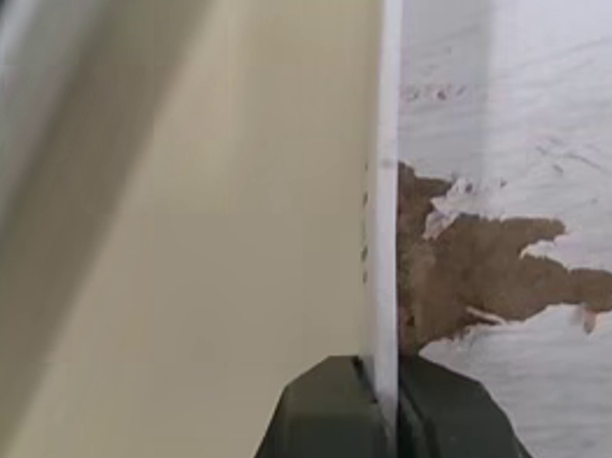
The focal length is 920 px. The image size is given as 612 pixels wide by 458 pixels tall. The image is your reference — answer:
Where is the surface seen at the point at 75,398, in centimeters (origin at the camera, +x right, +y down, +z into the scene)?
(-3.0, 2.2, 11.7)

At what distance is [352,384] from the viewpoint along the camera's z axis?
8.3cm

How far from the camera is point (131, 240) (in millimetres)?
119

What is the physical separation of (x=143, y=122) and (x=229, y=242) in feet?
0.06

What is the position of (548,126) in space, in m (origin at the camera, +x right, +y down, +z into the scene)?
(0.028, -0.012, 0.108)

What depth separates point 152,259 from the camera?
119 millimetres

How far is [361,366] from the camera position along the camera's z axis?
8.8 cm

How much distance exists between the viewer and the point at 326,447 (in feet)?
0.24

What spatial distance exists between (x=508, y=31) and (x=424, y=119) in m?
0.01

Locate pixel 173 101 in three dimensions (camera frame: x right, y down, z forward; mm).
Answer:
(-17, -16, 121)

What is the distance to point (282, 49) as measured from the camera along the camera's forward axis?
0.12 meters

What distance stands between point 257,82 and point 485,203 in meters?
0.04

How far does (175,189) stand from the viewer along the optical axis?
0.393ft

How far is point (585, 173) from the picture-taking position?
0.11 metres

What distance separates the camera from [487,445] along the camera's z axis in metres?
0.07

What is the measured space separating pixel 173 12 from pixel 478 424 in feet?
0.24

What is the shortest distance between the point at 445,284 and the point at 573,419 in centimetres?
2.1

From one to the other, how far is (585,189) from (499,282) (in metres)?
0.01
